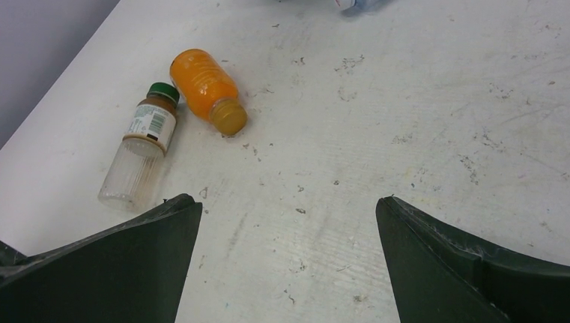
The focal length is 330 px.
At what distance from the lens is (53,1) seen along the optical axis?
0.655 meters

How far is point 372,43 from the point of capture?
0.397 meters

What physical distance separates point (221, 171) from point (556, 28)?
1.260 feet

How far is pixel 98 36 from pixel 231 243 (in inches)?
23.25

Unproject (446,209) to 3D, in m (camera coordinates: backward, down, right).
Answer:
(-0.272, 0.041, 0.138)

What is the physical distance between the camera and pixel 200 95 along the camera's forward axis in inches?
14.97

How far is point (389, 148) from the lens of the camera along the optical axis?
0.319 m

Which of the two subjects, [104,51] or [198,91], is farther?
[104,51]

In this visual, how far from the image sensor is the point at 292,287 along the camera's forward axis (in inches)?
11.29

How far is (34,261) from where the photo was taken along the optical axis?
7.6 cm

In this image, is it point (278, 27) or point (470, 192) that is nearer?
point (470, 192)

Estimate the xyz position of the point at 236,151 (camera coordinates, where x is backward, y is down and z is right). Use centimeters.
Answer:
(-38.9, -1.2, -5.7)

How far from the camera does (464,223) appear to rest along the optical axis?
261 mm

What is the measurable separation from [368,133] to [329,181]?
0.219 feet

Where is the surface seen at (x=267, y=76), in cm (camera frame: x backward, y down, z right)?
(-43.4, -11.3, -2.2)

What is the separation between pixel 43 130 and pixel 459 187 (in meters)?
0.647

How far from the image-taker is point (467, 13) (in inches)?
14.44

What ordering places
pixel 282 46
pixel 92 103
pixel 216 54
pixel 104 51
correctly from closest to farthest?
pixel 282 46, pixel 216 54, pixel 92 103, pixel 104 51

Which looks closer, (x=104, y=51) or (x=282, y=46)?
(x=282, y=46)

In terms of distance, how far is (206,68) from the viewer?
39.5 centimetres

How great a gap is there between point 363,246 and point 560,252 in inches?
5.63

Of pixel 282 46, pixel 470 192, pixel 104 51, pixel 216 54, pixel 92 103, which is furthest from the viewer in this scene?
pixel 104 51

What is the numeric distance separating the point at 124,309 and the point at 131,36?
66.0 centimetres
